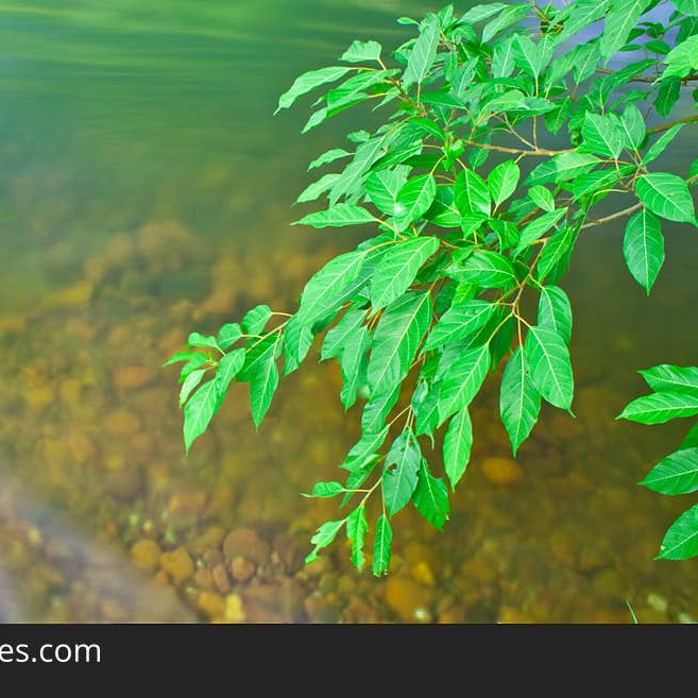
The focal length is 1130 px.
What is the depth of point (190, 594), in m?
1.46
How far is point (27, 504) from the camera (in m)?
1.60
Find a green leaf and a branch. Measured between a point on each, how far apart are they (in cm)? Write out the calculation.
Green leaf: pixel (518, 399), depth ≈ 97.5 cm
Branch: pixel (518, 150), depth ≈ 120.8 cm
Offset across the image ≈ 26.3 cm
Depth offset = 120.8 - 97.5 = 23.3 cm
Straight-line distance = √(offset across the image² + depth offset²) = √(26.3² + 23.3²) = 35.1 cm
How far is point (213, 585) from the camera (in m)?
1.47
